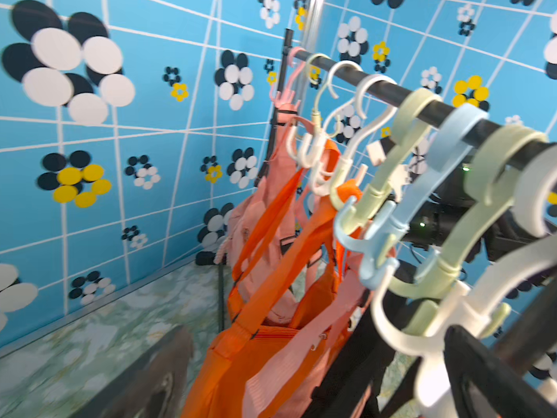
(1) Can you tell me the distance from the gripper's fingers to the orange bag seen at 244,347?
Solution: about 27.1 cm
